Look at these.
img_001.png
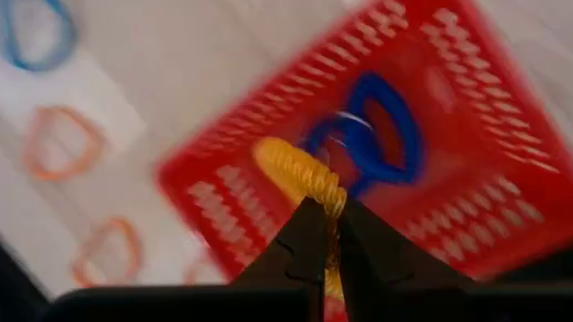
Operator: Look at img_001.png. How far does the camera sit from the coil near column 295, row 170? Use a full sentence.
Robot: The photo places the coil near column 295, row 170 at a depth of 10.8 centimeters.
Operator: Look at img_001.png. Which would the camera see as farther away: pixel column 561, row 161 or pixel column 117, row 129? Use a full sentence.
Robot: Between pixel column 561, row 161 and pixel column 117, row 129, the one lying at greater depth is pixel column 117, row 129.
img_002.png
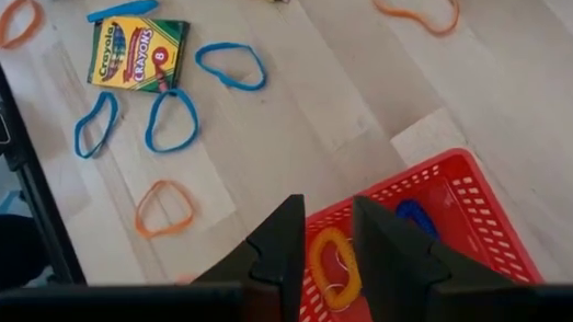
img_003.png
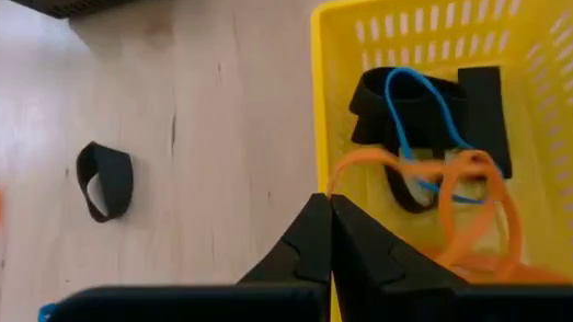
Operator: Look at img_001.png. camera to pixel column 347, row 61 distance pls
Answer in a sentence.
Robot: The distance from the camera to pixel column 347, row 61 comes out to 17.3 centimeters.
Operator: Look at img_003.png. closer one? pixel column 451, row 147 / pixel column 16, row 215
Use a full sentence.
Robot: Between pixel column 451, row 147 and pixel column 16, row 215, the lens is nearest to pixel column 451, row 147.
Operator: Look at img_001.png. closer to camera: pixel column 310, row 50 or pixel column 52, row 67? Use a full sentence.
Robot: Measured from the camera, the closer of pixel column 310, row 50 and pixel column 52, row 67 is pixel column 310, row 50.
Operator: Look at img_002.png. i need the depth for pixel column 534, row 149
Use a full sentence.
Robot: Looking through the camera, pixel column 534, row 149 is about 23.8 centimeters away.
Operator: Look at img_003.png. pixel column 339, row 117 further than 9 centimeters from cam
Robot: Yes.
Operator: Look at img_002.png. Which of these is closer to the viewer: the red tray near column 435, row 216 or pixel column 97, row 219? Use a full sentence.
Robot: The red tray near column 435, row 216 and pixel column 97, row 219 differ in depth, and the closer of them is the red tray near column 435, row 216.
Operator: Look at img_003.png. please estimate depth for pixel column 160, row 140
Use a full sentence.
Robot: Measured from the camera, pixel column 160, row 140 is 24.4 centimeters away.
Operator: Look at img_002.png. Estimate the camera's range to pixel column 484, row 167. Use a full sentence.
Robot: The range from the camera to pixel column 484, row 167 is 24.9 centimeters.
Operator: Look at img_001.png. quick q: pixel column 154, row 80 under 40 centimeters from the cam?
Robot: Yes.
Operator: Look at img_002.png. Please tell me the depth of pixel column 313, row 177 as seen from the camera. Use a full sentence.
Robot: Measured from the camera, pixel column 313, row 177 is 29.1 centimeters away.
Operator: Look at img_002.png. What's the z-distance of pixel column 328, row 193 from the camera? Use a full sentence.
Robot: Measured from the camera, pixel column 328, row 193 is 28.7 centimeters away.
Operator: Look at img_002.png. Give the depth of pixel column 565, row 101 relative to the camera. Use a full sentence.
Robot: The camera is separated from pixel column 565, row 101 by 23.2 centimeters.
